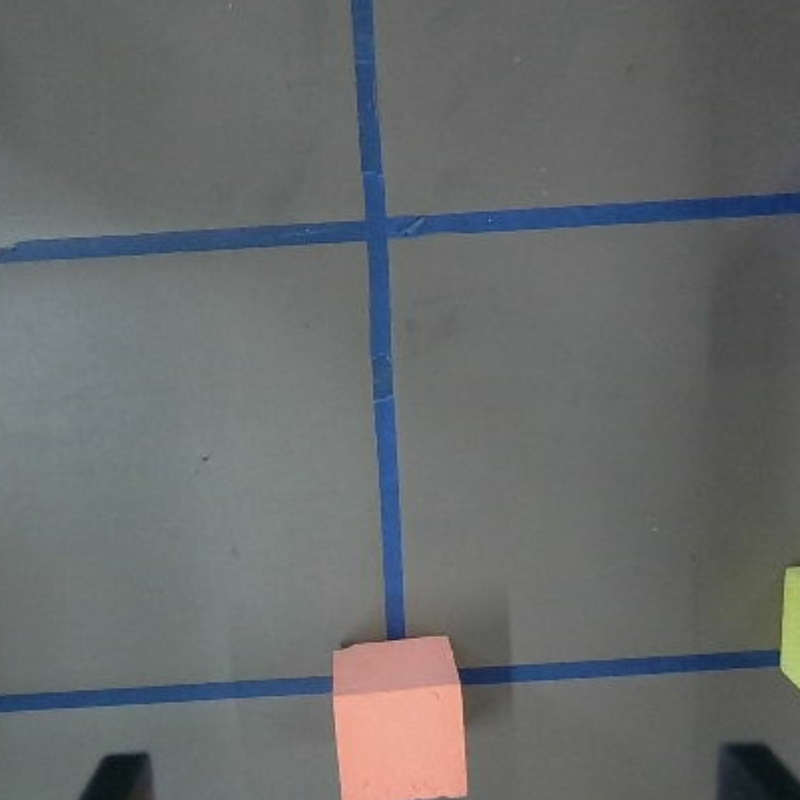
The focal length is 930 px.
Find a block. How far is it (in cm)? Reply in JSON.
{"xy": [400, 695], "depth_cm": 43.1}
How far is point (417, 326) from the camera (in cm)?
45.4
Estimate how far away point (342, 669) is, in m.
0.460
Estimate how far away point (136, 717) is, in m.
0.497
